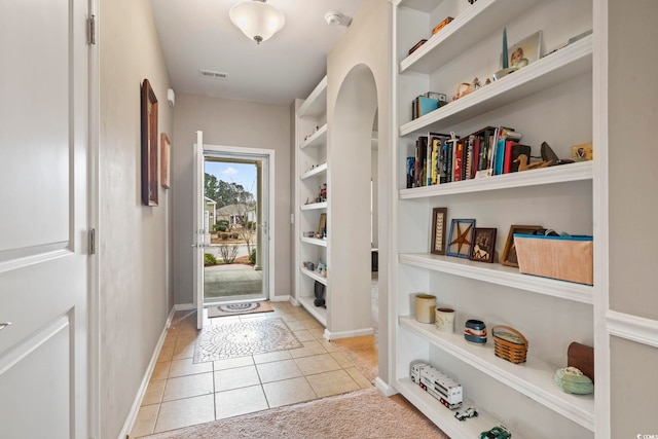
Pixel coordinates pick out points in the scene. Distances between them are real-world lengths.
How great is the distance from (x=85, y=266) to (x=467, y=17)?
1.99 meters

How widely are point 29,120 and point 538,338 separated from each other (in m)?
2.00

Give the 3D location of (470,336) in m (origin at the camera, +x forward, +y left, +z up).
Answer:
(1.63, -0.73, -0.61)

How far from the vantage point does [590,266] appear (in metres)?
1.06

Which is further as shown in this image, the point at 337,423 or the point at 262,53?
the point at 262,53

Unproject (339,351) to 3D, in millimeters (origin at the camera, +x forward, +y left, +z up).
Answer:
(2754, -95, -1153)

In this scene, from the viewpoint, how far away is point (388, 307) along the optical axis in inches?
81.7

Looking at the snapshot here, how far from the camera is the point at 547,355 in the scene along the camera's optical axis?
1.38 meters

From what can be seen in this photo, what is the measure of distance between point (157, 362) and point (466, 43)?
3.12 metres

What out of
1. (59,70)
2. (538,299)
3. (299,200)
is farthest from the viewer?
(299,200)

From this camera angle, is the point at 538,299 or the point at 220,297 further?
the point at 220,297

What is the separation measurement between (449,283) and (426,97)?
116 cm

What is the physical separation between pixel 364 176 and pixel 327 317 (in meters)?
1.43

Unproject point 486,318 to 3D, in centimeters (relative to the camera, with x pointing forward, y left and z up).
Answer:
(169, -85, -53)

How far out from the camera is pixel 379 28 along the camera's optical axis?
2.20 metres

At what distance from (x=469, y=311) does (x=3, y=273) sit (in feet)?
6.37

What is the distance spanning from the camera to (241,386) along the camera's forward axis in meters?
2.17

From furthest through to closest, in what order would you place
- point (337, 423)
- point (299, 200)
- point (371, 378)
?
1. point (299, 200)
2. point (371, 378)
3. point (337, 423)

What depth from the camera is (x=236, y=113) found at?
4.25 metres

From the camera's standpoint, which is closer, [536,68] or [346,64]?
[536,68]

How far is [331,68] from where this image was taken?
3.00 meters

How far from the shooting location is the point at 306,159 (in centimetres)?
414

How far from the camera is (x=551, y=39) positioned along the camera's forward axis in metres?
1.34
